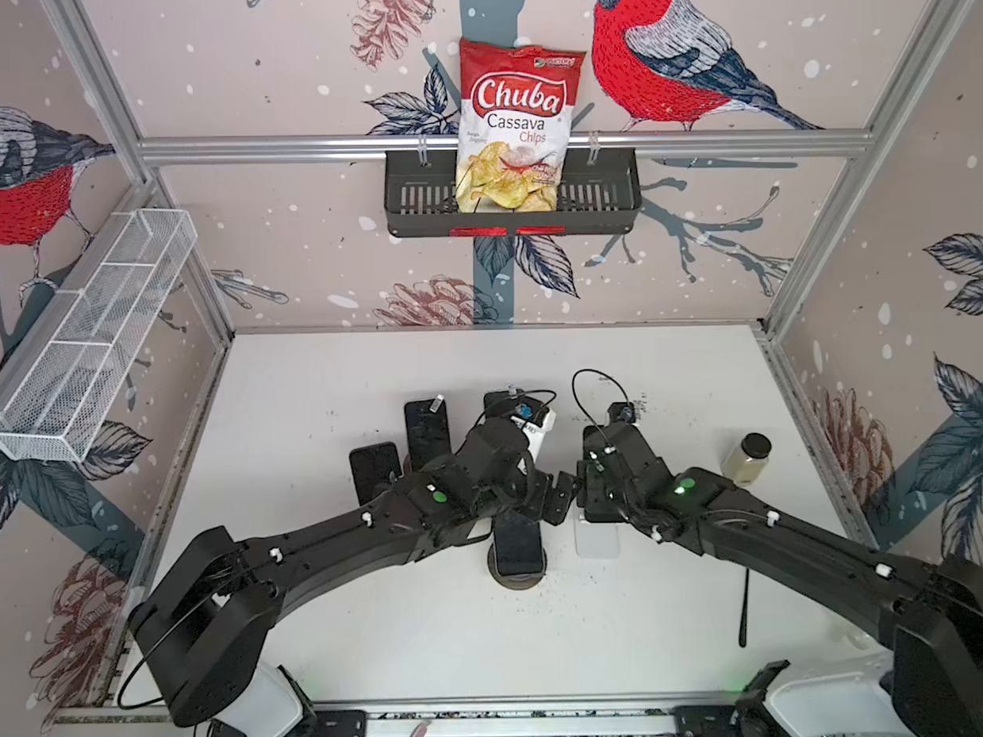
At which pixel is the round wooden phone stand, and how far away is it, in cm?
(518, 582), 87.6 cm
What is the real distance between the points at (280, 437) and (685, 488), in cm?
73.4
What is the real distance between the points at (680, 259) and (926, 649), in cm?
87.8
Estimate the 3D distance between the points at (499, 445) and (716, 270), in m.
0.79
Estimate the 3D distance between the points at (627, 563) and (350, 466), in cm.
45.5
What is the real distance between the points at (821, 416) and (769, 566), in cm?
60.6
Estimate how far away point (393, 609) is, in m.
0.86
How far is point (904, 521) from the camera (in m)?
0.91
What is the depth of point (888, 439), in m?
0.94
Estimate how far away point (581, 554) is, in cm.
91.1
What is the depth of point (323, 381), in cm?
115.7
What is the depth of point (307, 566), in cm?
48.0
